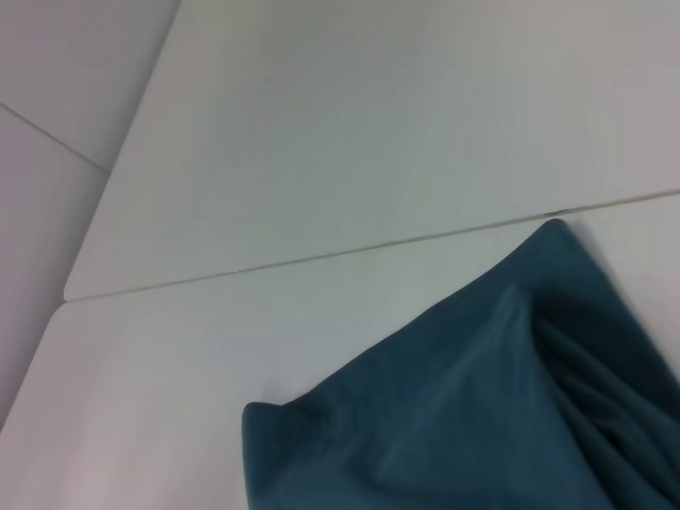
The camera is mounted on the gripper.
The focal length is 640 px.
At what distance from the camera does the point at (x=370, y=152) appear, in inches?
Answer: 22.9
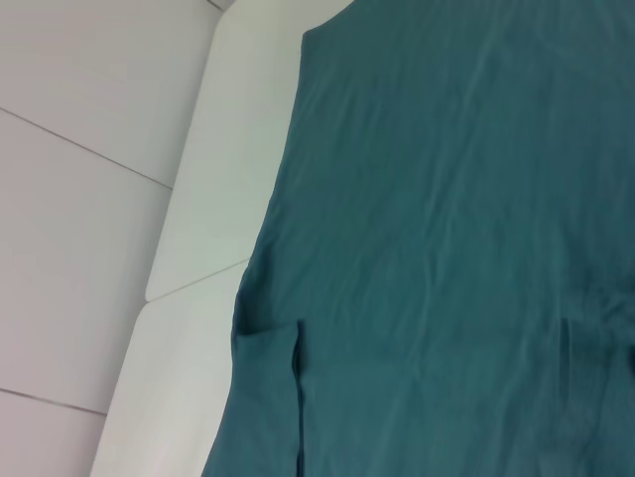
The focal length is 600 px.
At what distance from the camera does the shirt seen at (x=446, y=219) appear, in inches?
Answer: 17.8
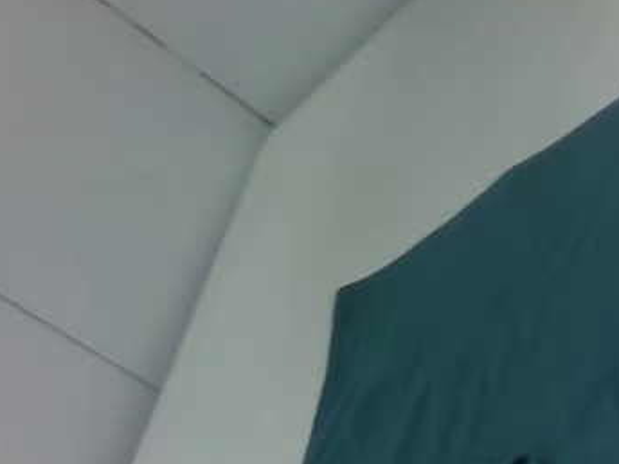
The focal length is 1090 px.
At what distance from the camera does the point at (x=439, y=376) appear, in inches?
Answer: 24.3
